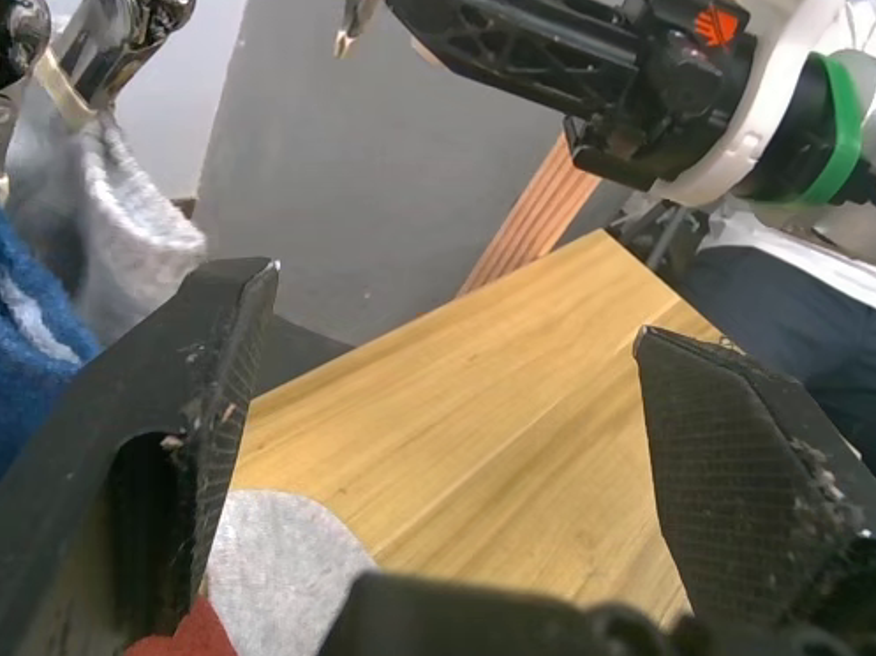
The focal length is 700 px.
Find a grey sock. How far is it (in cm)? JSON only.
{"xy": [284, 561], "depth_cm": 34.8}
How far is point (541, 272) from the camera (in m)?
0.618
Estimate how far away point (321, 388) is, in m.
0.451
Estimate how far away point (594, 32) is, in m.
0.181
